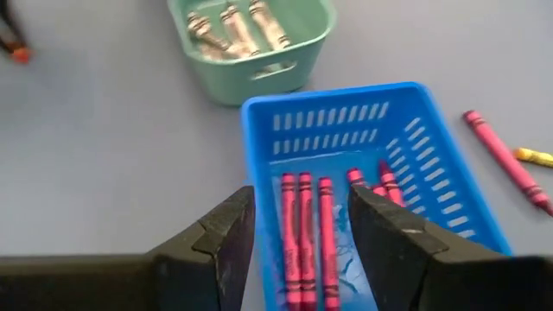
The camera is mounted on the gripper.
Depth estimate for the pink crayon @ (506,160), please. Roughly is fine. 8 in
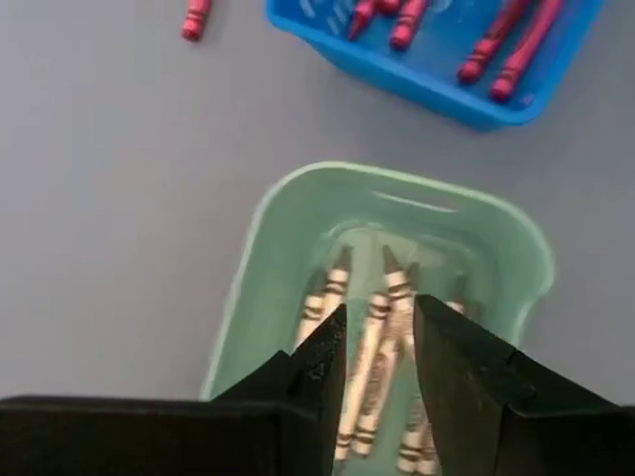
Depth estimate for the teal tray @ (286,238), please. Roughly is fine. 7 in
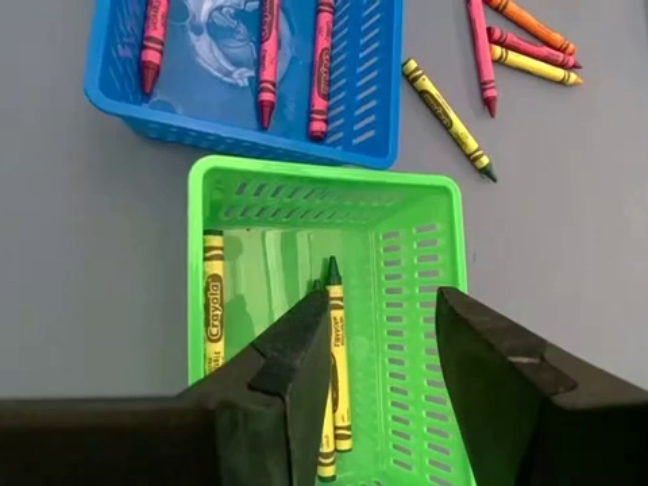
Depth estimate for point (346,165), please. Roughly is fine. 7 in
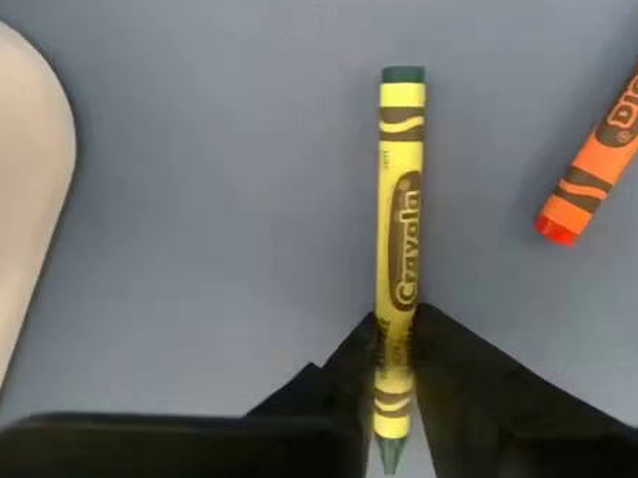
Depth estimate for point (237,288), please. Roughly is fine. 4 in
